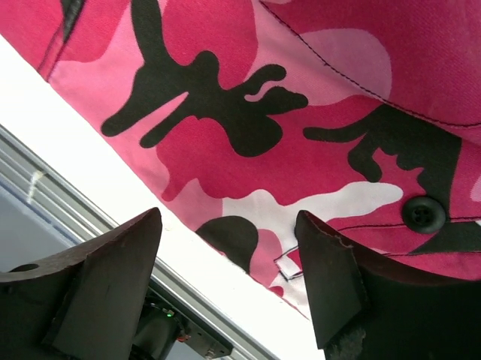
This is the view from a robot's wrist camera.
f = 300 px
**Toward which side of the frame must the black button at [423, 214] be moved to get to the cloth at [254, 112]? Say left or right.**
left

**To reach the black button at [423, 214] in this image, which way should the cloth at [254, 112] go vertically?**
down

